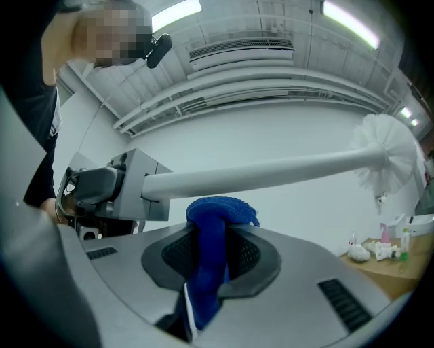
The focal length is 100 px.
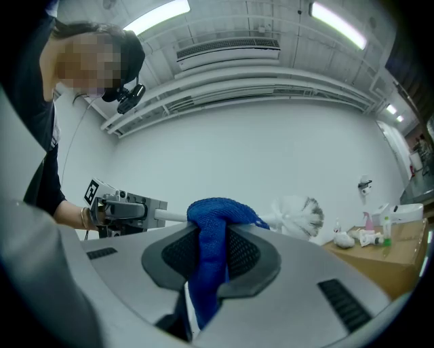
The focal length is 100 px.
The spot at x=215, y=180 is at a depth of 3 ft.
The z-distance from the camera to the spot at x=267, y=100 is 4 ft.
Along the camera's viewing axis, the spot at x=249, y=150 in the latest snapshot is 3 ft out.
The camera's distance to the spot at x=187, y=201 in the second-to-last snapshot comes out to 3 ft.
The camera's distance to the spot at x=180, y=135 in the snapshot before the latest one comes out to 5 ft.
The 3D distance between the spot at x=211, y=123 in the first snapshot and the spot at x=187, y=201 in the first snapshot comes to 4 ft.
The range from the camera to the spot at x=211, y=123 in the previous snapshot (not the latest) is 4 ft.
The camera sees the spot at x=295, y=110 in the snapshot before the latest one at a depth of 4 ft.
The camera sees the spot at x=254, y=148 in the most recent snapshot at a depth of 3 ft.
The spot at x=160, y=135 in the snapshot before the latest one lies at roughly 5 ft from the camera.
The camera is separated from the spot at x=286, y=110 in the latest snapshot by 4 ft.
